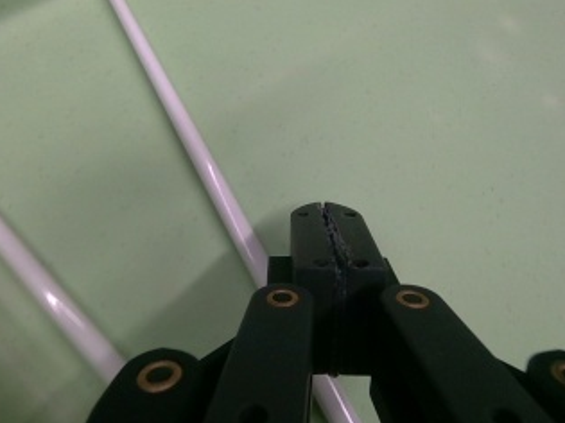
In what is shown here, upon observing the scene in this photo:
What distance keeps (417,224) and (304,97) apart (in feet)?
0.19

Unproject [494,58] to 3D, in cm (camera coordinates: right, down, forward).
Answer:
(9.1, -6.6, 16.4)

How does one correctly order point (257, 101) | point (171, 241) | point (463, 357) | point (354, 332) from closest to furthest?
point (463, 357) → point (354, 332) → point (171, 241) → point (257, 101)

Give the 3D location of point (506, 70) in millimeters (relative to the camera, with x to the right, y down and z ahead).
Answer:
(95, -60, 163)

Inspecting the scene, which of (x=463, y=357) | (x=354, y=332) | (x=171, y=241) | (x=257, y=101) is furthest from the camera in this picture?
(x=257, y=101)

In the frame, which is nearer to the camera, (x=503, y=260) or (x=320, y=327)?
(x=320, y=327)

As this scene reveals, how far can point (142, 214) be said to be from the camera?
4.40 inches

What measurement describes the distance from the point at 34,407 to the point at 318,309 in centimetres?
7.0

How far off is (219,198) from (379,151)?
5.8cm

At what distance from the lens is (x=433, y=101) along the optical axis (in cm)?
14.8

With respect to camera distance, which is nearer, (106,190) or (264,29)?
(106,190)

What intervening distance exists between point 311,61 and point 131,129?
6.9 cm

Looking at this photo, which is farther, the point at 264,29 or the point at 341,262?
the point at 264,29

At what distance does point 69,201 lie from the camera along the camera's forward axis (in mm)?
109

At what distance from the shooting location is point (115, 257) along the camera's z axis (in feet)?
0.35

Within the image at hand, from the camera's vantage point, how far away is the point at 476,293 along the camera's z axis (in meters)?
0.12

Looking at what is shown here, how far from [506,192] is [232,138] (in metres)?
0.10

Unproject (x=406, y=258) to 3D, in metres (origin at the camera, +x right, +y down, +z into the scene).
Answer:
(0.039, 0.015, 0.121)

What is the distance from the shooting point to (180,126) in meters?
0.12

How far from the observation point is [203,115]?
12.8cm

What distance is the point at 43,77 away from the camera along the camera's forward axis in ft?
0.40

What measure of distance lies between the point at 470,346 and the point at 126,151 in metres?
0.10

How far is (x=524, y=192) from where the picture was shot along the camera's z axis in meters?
0.14
